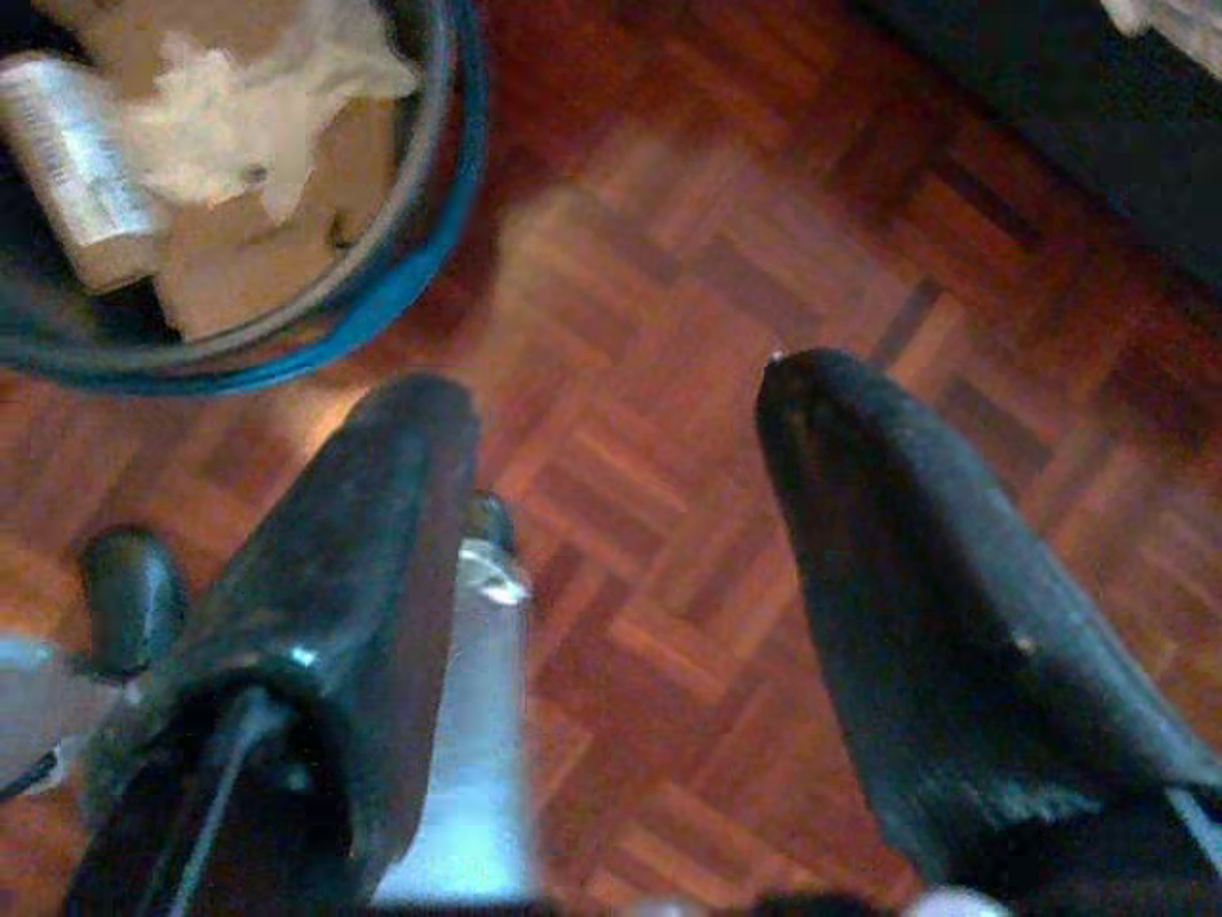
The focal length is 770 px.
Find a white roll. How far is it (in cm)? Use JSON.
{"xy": [75, 161], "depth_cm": 45.7}
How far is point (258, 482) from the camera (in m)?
0.63
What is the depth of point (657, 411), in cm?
66.1
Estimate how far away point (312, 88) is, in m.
0.45
